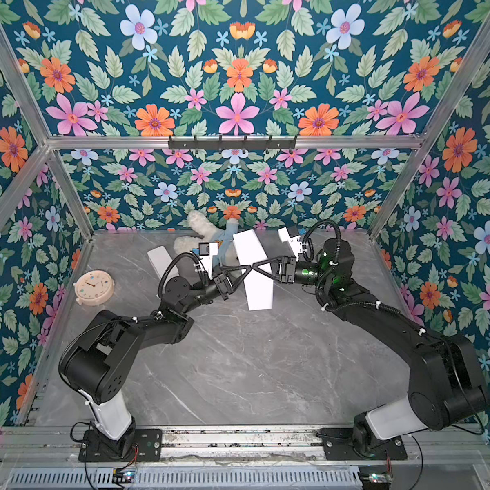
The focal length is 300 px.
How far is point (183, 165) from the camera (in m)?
1.034
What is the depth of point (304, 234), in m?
0.734
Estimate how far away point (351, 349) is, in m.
0.917
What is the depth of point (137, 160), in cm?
101.6
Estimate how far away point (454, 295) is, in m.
0.866
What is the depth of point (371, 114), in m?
0.895
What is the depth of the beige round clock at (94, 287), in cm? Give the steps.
Endpoints: (74, 287), (115, 287)
Physical size ≈ 14.3 cm
Apparent size = 115 − 74 = 41 px
Depth = focal length × physical size ÷ apparent size = 300 × 14.3 ÷ 41 = 104.6 cm
